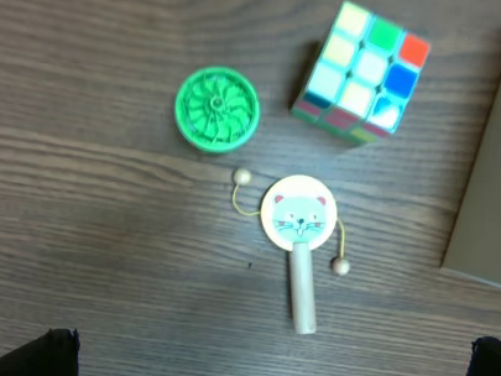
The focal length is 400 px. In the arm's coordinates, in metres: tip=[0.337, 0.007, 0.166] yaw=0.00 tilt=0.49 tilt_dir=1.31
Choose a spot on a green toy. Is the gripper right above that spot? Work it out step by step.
Green toy: at (218, 106)
Spot straight below the gripper: (239, 261)
Gap right in the picture: about -0.015 m
Gap up in the picture: about 0.096 m
Picture right, in the arm's axes = (cos(yaw), sin(yaw)) = (cos(0.00), sin(0.00)) = (1.000, 0.000)
Picture up, in the arm's axes = (-sin(yaw), cos(yaw)) = (0.000, 1.000)
Move = gap right * picture right + gap up * picture up = -0.015 * (1.000, 0.000) + 0.096 * (0.000, 1.000) = (-0.015, 0.096) m
Goal = tip + move = (0.337, 0.007) + (-0.015, 0.096) = (0.322, 0.103) m
Distance to move = sqrt((-0.015)^2 + 0.096^2) = 0.097 m
Lined up (within 0.02 m)? 0.097 >= 0.02, so no
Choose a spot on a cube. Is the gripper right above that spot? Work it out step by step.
Cube: at (353, 100)
Spot straight below the gripper: (239, 261)
Gap right in the picture: about 0.058 m
Gap up in the picture: about 0.094 m
Picture right, in the arm's axes = (cos(yaw), sin(yaw)) = (cos(0.00), sin(0.00)) = (1.000, 0.000)
Picture up, in the arm's axes = (-sin(yaw), cos(yaw)) = (0.000, 1.000)
Move = gap right * picture right + gap up * picture up = 0.058 * (1.000, 0.000) + 0.094 * (0.000, 1.000) = (0.058, 0.094) m
Goal = tip + move = (0.337, 0.007) + (0.058, 0.094) = (0.395, 0.101) m
Distance to move = sqrt(0.058^2 + 0.094^2) = 0.110 m
Lined up (within 0.02 m)? 0.110 >= 0.02, so no
